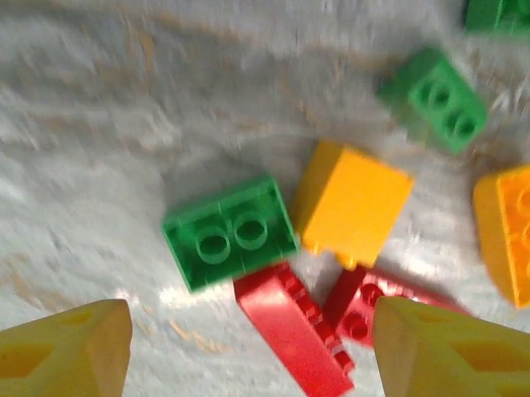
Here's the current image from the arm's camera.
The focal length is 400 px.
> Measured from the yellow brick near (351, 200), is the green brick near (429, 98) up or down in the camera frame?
up
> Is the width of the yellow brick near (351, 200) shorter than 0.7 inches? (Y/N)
N
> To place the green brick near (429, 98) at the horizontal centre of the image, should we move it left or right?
left
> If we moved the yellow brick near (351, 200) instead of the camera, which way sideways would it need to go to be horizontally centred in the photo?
left
